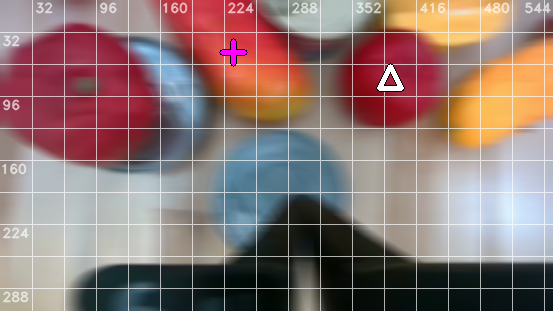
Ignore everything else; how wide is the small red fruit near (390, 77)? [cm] 6.5 cm.
